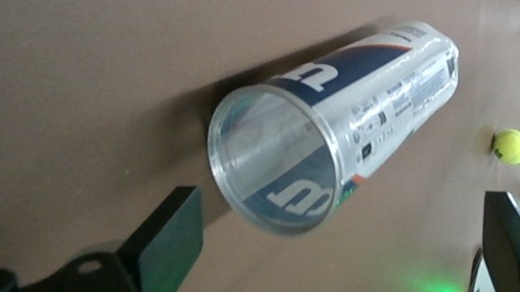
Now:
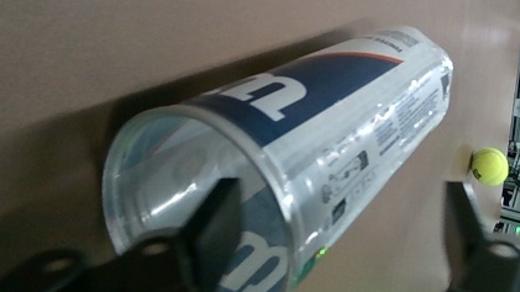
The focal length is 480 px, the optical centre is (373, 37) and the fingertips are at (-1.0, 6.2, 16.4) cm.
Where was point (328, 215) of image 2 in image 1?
[359, 152]
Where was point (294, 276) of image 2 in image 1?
[336, 199]
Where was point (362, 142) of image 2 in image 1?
[381, 106]
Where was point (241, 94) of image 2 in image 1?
[294, 76]
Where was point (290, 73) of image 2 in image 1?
[327, 61]
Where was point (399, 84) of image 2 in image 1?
[409, 65]
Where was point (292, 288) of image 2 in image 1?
[335, 208]
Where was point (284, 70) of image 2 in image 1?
[323, 60]
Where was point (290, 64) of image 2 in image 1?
[327, 56]
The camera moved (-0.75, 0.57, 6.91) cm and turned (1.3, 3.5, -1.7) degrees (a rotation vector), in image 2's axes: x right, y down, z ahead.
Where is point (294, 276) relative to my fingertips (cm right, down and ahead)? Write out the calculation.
Match in image 1: (336, 199)
Lens distortion: small
Corrected for the turn = (336, 199) rotated by (-1.3, -3.5, 1.7) degrees = (301, 211)
Parallax in y = 211 - 276 = -65 px
Pixels from centre = 211 - 37 = 174 px
Depth = (focal length · move down - pixels from centre · move ahead) / parallax = (480 · 0.57 - 174 · 6.91) / (-65) = (273.6 - 1202.34) / (-65) = -928.74 / (-65) = 14.3 cm
Right of the camera = (x - centre x) · depth / focal length = (294 - 373) · 14.3 / 480 = -2.4 cm
Down from the camera = (y - centre y) · depth / focal length = (276 - 37) · 14.3 / 480 = 7.1 cm
Offset = (right, down, depth) - fingertips = (-2.4, 7.1, 14.3) - (-1.0, 6.2, 16.4) = (-1.4, 0.9, -2.1) cm
Between the fingers? yes
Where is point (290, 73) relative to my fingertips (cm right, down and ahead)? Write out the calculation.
Match in image 1: (327, 61)
Lens distortion: small
Corrected for the turn = (327, 61) rotated by (-1.3, -3.5, 1.7) degrees = (296, 70)
Parallax in x = 296 - 290 = 6 px, too small to triangulate
Depth by eye ≈ 19.5 cm
Right of the camera = (x - centre x) · depth / focal length = (290 - 373) · 19.5 / 480 = -3.4 cm
Down from the camera = (y - centre y) · depth / focal length = (73 - 37) · 19.5 / 480 = 1.5 cm
Offset = (right, down, depth) - fingertips = (-3.4, 1.5, 19.5) - (-1.0, 6.2, 16.4) = (-2.4, -4.7, 3.1) cm
Between the fingers? no
